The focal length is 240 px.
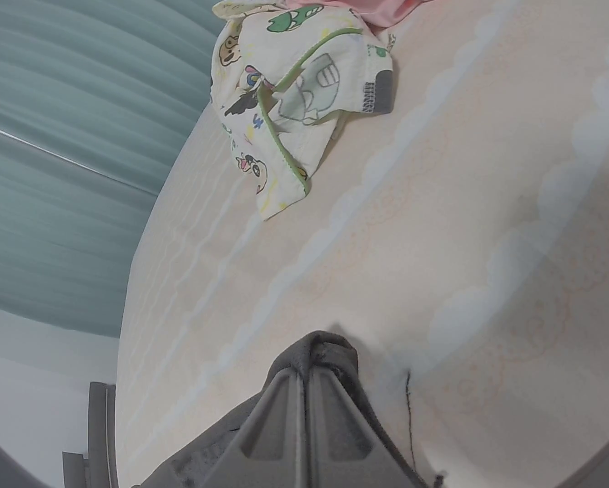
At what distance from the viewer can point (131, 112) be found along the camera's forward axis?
1035 millimetres

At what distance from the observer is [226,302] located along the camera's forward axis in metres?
0.19

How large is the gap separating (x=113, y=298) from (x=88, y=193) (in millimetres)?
1008

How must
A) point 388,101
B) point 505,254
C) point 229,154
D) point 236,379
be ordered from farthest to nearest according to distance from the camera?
1. point 229,154
2. point 236,379
3. point 388,101
4. point 505,254

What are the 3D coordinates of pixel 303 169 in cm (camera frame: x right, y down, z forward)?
(0.0, -5.0, 15.5)

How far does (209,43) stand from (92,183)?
43.40 inches

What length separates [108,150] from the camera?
1083 mm

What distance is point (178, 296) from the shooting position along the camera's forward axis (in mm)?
293

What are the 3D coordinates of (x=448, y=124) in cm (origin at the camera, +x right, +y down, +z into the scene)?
(6.8, -5.6, 9.5)

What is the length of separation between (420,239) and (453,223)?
0.01 m

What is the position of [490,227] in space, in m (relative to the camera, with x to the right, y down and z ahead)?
(0.067, -0.006, 0.072)

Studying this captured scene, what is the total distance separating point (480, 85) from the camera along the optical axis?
0.09 m

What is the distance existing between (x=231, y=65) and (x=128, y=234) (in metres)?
1.73

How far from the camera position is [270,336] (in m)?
0.14

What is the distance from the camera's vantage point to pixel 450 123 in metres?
0.09

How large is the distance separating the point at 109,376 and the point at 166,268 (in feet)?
7.17

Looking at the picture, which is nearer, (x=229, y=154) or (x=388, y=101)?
(x=388, y=101)

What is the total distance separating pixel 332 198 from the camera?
0.445 ft

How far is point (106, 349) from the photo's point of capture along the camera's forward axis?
5.473 ft

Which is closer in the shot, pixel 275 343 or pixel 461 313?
pixel 461 313

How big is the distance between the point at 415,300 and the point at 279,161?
4.66 inches

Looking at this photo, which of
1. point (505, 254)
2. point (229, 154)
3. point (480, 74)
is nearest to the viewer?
point (505, 254)

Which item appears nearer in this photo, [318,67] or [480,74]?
[480,74]
